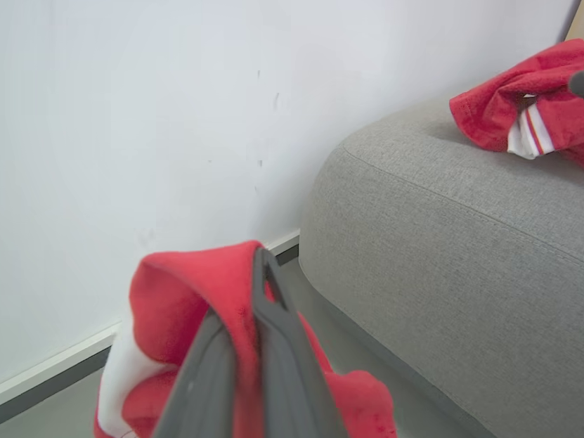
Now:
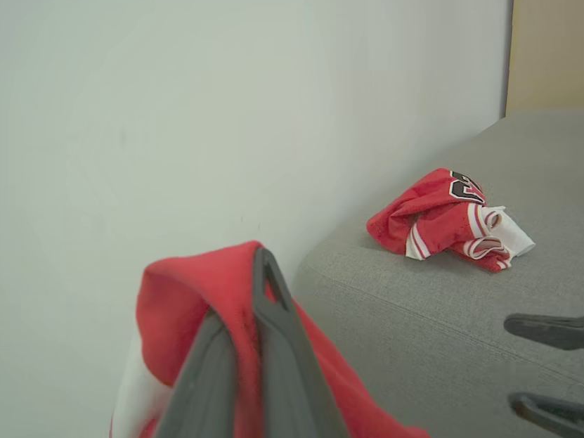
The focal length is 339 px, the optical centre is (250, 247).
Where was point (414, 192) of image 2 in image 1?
[538, 64]
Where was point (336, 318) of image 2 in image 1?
[379, 225]
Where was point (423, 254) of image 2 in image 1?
[541, 149]
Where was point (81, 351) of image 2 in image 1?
[4, 209]
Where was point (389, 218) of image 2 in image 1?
[494, 94]
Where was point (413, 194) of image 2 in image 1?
[535, 65]
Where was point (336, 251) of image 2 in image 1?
[394, 137]
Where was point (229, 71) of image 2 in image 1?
out of view
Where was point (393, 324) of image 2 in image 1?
[472, 240]
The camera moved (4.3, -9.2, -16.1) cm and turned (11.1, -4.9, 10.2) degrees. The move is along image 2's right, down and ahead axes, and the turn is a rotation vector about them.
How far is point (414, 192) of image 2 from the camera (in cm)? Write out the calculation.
Match in image 1: (538, 64)
Lens distortion: too large to triangulate
Estimated depth ≈ 49.1 cm
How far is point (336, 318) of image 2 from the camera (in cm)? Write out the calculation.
Match in image 1: (379, 225)
Lens distortion: small
Corrected for the turn = (379, 225) rotated by (-11.1, 4.9, -10.2) degrees = (413, 265)
Parallax in x = 413 − 336 = 77 px
Pixels from centre = 413 − 250 = 163 px
Depth = (focal length × move right − pixels from centre × move ahead) / parallax = (339 × 4.3 − 163 × (-16.1)) / 77 = (1457.7 − (-2624.3)) / 77 = 4082 / 77 = 53.0 cm
